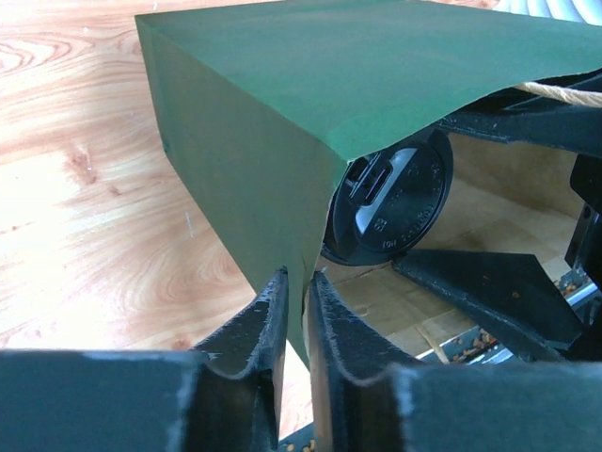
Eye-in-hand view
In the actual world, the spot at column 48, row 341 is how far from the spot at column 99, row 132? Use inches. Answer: 6.7 inches
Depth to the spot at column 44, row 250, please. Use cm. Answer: 31.4 centimetres
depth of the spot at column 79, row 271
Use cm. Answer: 32.1 centimetres
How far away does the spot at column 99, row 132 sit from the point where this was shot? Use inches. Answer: 13.3 inches
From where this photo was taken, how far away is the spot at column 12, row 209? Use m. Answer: 0.309 metres
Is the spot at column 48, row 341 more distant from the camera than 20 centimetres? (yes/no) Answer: yes
